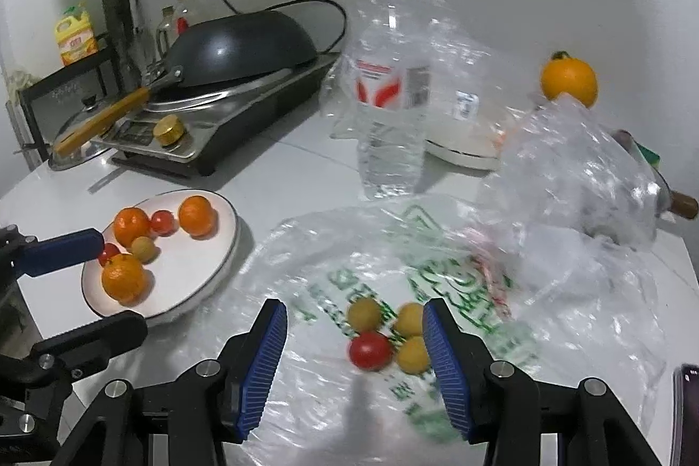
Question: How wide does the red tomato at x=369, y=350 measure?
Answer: 3.0 cm

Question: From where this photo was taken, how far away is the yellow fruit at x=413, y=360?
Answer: 19.9 cm

